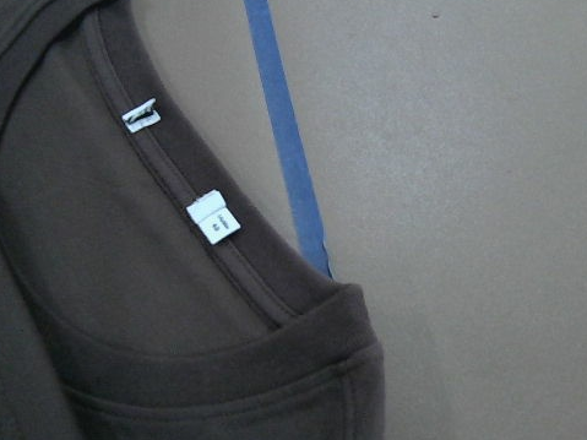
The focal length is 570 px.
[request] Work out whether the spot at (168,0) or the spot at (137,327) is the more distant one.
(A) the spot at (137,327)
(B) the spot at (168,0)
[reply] B
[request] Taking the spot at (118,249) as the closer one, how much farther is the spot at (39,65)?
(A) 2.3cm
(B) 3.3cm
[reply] B
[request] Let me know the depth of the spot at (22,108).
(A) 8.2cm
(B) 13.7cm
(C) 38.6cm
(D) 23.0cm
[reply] D
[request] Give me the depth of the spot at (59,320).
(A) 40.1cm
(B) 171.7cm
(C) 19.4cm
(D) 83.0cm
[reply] C
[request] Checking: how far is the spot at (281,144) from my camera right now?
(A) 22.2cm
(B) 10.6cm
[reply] A
